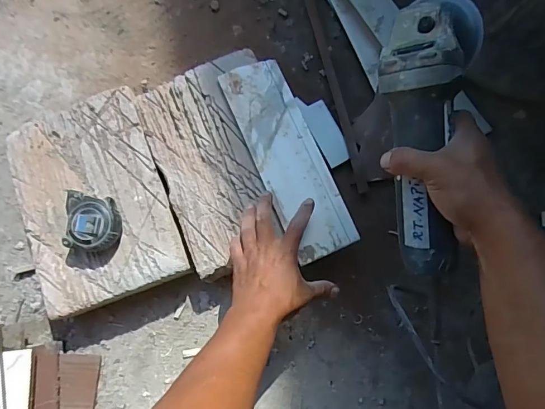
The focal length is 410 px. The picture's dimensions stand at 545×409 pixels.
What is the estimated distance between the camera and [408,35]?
0.381m

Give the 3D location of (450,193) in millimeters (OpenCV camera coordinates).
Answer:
(149, -9, 339)

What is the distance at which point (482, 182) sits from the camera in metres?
0.330

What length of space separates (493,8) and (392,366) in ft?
1.597

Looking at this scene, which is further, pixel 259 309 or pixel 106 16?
pixel 106 16

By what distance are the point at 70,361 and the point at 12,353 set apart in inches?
2.94

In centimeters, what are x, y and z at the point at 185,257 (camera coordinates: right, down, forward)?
(-12.5, 7.7, 60.2)

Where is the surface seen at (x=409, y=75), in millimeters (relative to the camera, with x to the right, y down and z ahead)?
(122, -116, 365)

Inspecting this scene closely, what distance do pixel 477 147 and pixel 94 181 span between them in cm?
50.7

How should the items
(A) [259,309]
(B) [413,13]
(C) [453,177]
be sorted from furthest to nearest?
1. (A) [259,309]
2. (B) [413,13]
3. (C) [453,177]

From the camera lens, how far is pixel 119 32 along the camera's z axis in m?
0.735

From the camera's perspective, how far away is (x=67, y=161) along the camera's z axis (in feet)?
2.036

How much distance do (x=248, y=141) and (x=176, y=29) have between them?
0.930ft

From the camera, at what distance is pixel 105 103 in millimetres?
632

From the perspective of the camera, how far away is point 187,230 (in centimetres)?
59.8

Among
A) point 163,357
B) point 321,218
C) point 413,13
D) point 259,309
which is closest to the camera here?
point 413,13

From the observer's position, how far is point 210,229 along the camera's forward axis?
0.595m

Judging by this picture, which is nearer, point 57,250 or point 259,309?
point 259,309

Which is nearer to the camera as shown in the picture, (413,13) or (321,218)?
(413,13)

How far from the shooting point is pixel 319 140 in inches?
26.39

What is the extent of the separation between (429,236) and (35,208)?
53.6 centimetres

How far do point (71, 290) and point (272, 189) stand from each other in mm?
310

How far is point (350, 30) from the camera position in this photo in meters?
0.686
